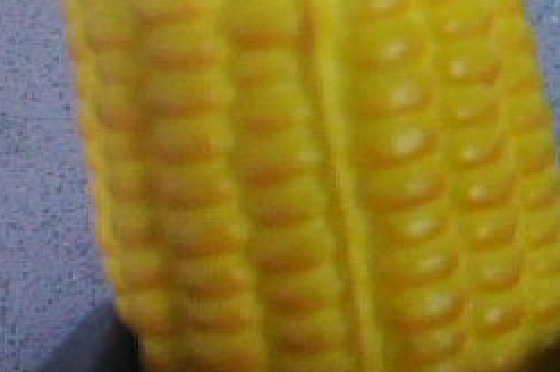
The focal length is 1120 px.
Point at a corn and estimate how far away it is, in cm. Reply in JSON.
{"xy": [318, 121], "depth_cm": 9.0}
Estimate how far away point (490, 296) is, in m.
0.096
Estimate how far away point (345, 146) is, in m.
0.091
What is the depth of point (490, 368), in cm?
10.0
